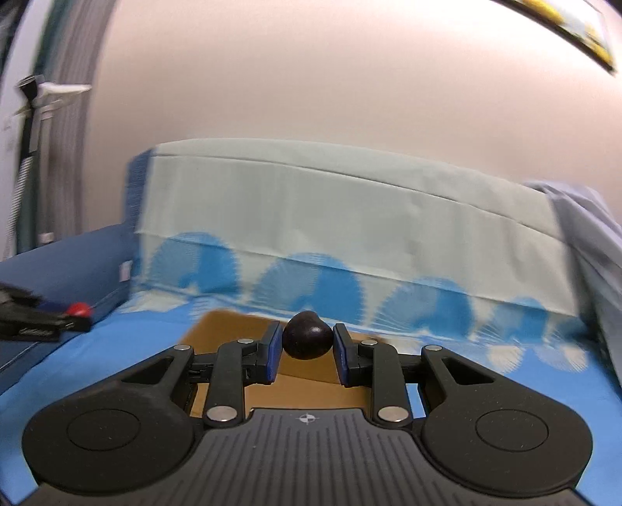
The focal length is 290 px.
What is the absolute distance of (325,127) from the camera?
0.781 m

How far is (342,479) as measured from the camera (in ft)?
0.129

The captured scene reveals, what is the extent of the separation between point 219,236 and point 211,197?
0.102 meters

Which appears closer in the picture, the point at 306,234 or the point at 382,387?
the point at 382,387

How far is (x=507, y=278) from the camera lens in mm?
644

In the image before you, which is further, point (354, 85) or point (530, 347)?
point (354, 85)

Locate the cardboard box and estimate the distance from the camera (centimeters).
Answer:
(218, 327), 45.8 centimeters

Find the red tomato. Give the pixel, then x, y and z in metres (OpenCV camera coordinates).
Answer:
(79, 310), at (-0.258, 0.055, 0.251)

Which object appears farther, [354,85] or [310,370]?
[354,85]

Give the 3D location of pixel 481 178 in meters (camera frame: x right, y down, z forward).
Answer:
(0.459, -0.219, 0.646)

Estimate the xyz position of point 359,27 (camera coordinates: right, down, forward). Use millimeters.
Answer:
(164, -735, 685)

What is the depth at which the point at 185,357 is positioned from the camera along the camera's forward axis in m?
0.084

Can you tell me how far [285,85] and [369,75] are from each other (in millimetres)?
255

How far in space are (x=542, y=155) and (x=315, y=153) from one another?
31.38 inches

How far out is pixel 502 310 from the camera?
650 mm

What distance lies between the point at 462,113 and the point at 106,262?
1083 millimetres

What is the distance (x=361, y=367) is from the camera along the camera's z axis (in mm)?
94

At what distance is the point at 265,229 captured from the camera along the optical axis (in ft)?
2.253

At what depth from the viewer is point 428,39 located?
2.196ft
